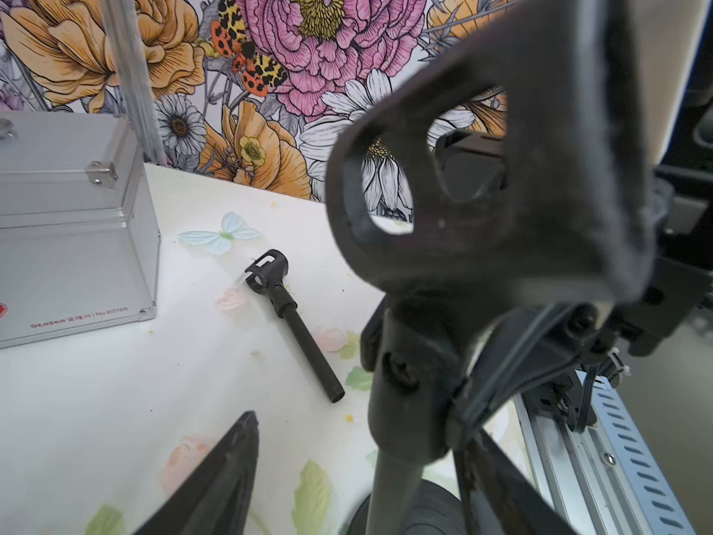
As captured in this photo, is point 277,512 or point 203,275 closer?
point 277,512

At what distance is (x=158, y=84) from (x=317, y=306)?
1.945ft

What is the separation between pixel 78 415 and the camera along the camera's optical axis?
0.259 meters

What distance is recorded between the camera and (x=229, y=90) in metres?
0.602

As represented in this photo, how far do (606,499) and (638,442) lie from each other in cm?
8.6

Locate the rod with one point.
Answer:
[392, 482]

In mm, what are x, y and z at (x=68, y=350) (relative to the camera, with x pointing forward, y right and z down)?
(300, -284, 76)

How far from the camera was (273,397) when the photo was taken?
294 millimetres

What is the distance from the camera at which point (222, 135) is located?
0.658 metres

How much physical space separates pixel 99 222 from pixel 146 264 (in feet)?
0.229

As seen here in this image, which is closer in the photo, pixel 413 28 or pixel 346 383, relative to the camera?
pixel 346 383

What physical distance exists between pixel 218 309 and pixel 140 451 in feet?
0.494

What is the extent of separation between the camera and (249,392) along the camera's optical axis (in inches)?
11.61

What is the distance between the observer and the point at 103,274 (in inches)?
11.42

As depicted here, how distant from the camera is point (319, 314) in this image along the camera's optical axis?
383 mm

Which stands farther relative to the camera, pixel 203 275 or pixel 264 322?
pixel 203 275

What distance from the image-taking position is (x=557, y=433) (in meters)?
0.307

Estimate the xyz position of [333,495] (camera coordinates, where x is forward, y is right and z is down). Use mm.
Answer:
(241, -18, 168)
